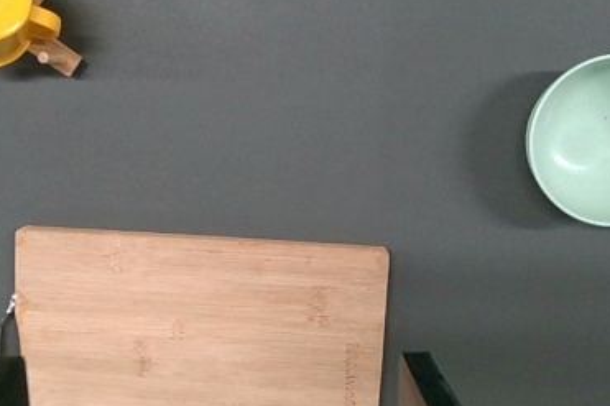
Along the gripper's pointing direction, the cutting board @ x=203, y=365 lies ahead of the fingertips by 39.0 cm.
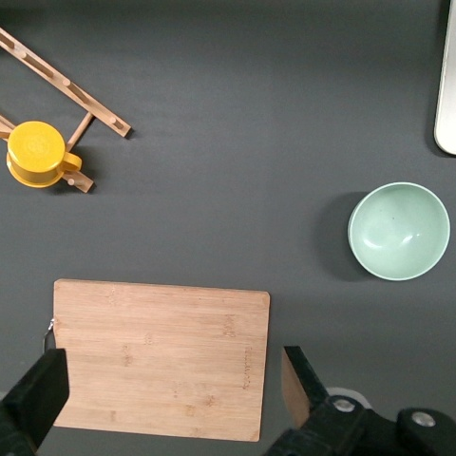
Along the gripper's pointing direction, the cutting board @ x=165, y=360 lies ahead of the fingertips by 38.9 cm.
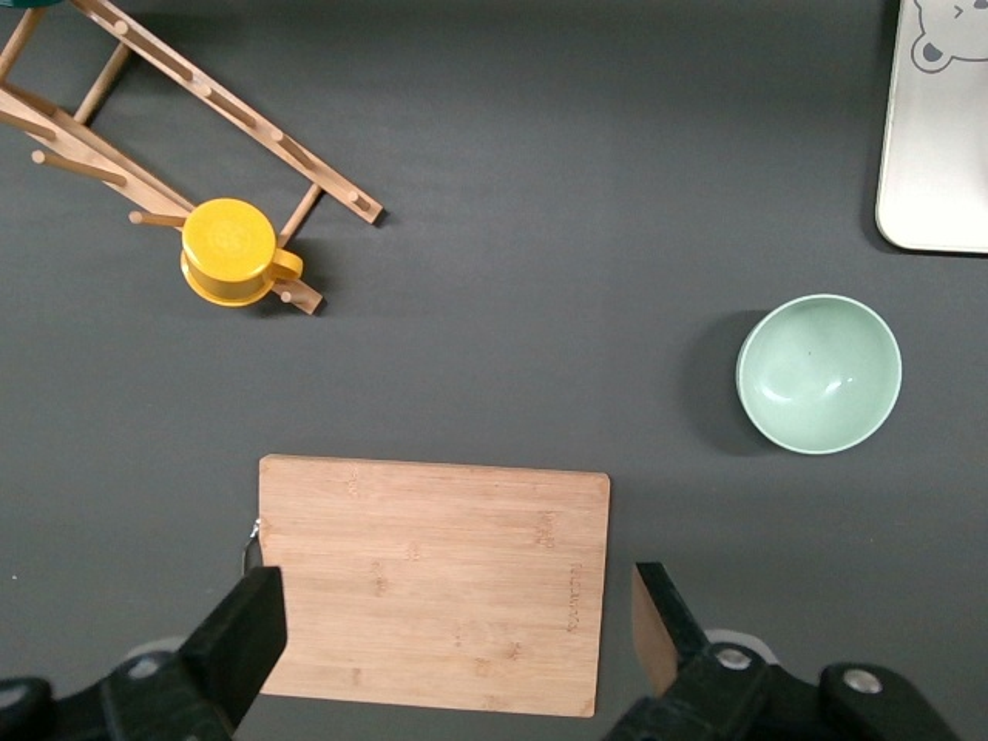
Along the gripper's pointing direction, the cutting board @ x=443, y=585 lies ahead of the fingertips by 38.9 cm.
